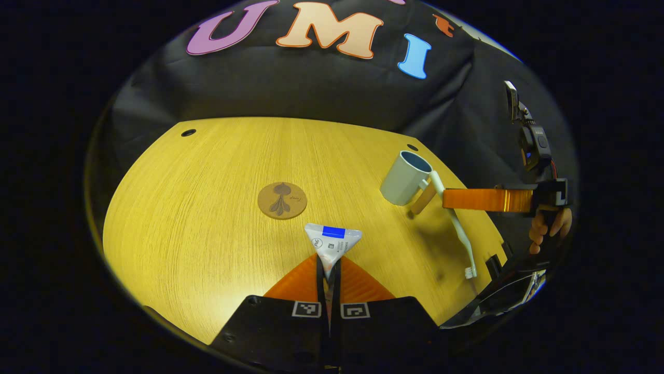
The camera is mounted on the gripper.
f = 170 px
0.069 m — is the spot at pixel x=228, y=261 closer than that to the camera? (yes/no)
No.
Where along the depth axis is the spot at pixel x=391, y=81, counting from the camera? Tell me briefly.
Somewhere near 0.495 m.
How far does the spot at pixel x=234, y=203 lie from the point of view of this shot? Tell me briefly.
That's 0.240 m.
The spot at pixel x=302, y=117 or the spot at pixel x=335, y=221: which one is nearer the camera? Tell me briefly.
The spot at pixel x=335, y=221, I think.
